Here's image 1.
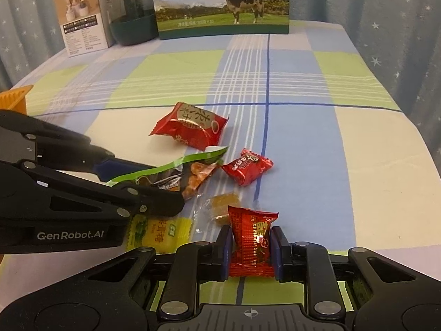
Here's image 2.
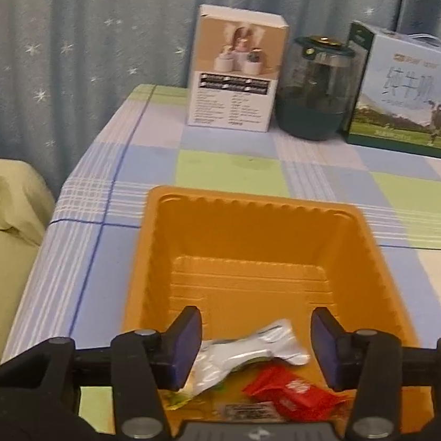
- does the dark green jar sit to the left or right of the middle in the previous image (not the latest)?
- Left
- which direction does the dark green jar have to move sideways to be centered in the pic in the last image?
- Left
